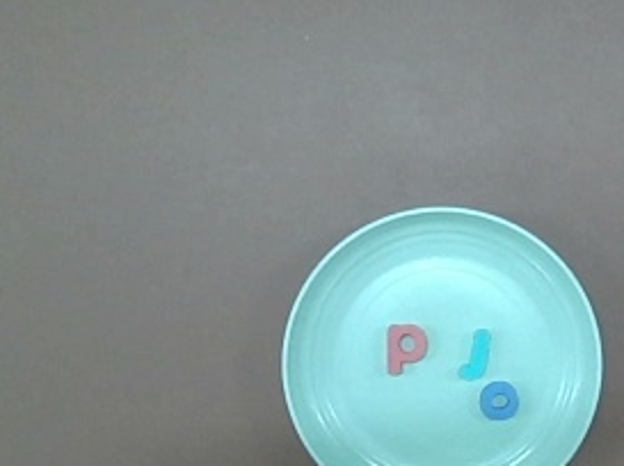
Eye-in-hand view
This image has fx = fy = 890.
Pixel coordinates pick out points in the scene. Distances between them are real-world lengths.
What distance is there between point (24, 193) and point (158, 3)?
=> 14.5 cm.
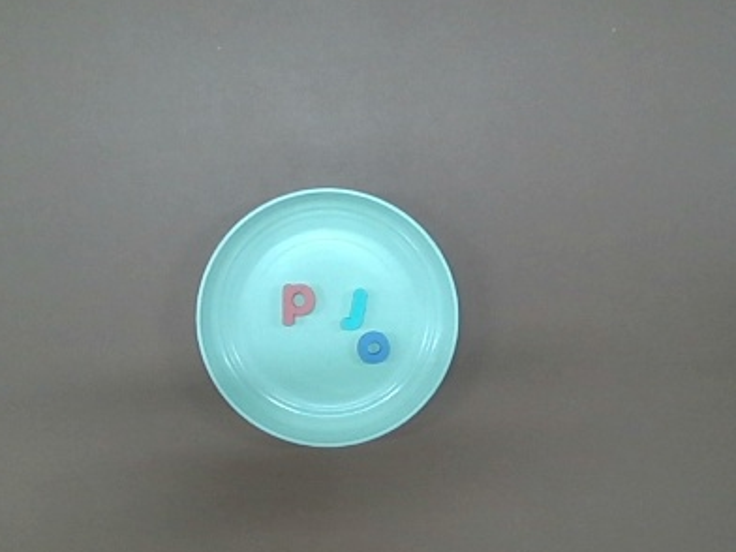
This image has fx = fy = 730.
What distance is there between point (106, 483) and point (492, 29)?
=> 46.8 cm.
